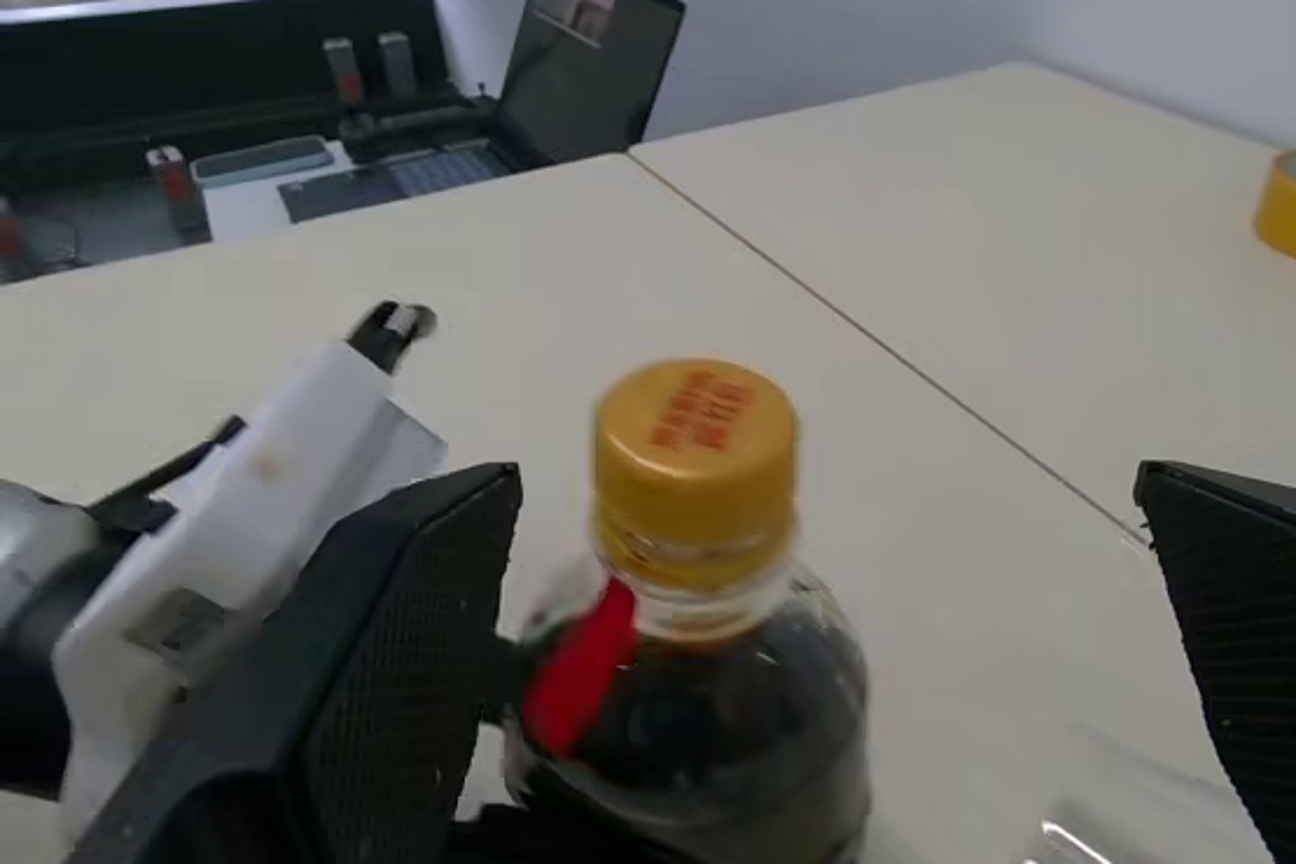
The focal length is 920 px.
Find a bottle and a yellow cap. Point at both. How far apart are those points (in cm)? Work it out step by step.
Bottle: at (692, 650), depth ≈ 14.3 cm
Yellow cap: at (697, 437), depth ≈ 12.5 cm
Gap across the image ≈ 3.4 cm
Depth gap = 14.3 − 12.5 = 1.8 cm
Distance = √(gap across the image² + depth gap²) = √(3.4² + 1.8²) = 3.8 cm
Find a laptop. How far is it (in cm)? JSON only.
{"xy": [594, 43], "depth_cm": 95.4}
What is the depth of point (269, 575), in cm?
12.1
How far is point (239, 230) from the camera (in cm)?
84.6
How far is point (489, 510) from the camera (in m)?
0.092
